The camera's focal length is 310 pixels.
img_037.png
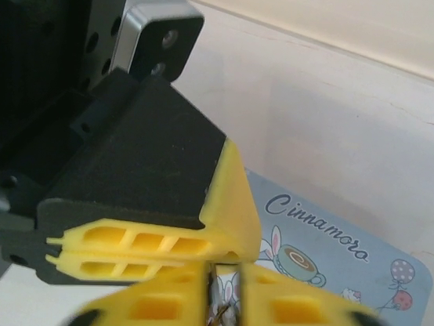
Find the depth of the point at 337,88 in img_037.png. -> Estimated at 16.5 in.
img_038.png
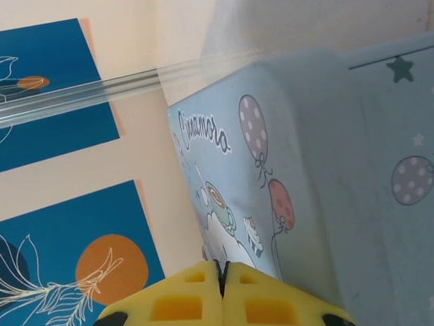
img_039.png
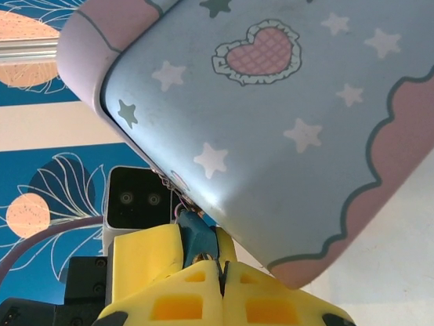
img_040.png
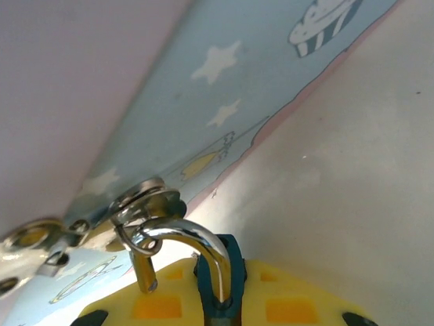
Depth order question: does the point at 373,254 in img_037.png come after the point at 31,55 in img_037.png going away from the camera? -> yes
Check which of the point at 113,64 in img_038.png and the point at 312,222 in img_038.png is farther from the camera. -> I think the point at 113,64 in img_038.png.
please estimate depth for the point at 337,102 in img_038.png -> About 2.7 in from the camera.
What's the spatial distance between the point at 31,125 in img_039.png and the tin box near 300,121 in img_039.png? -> About 32.1 in, straight-line.
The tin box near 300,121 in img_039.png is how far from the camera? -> The depth is 2.2 in.
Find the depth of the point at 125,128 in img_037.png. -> 3.3 in.
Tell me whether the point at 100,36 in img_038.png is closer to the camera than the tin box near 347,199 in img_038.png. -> no
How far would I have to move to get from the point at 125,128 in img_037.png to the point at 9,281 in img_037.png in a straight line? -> Close to 12.1 in.
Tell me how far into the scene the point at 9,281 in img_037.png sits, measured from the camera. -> Roughly 11.8 in from the viewpoint.
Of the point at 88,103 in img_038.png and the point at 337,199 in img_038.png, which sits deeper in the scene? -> I think the point at 88,103 in img_038.png.
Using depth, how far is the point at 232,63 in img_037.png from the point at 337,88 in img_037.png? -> It comes to 6.1 in.
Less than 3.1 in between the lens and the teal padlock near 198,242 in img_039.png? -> no
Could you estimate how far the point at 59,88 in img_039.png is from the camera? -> Its depth is about 29.0 in.
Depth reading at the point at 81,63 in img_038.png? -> Estimated at 25.3 in.
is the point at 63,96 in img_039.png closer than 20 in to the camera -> no
